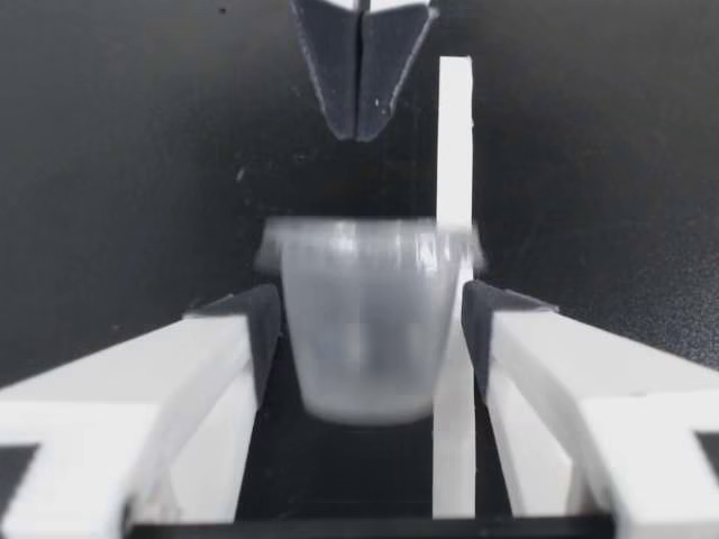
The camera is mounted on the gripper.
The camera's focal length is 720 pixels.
[request] Compute the depth of the spot at (98,97) in camera coordinates.
[reply] 18.6 centimeters
[request] between the spot at (121,229) and the spot at (380,478) which is further from camera
[reply] The spot at (121,229)
[request] I'd like the distance from the camera to the spot at (139,297).
[reply] 16.5 centimeters
[request] Range to the spot at (101,307)?
[reply] 16.4 centimeters
[request] I'd like to know the distance between the spot at (380,478) and the spot at (139,297).
[reply] 6.9 centimeters
